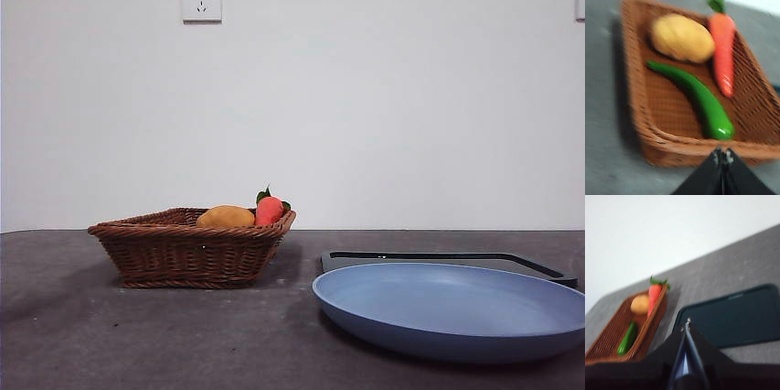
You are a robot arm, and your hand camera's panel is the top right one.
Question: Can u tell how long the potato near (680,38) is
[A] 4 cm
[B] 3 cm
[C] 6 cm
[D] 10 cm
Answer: D

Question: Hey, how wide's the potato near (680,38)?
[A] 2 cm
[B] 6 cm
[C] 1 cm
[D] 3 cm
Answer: B

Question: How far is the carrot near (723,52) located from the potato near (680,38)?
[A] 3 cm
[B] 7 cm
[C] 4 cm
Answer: B

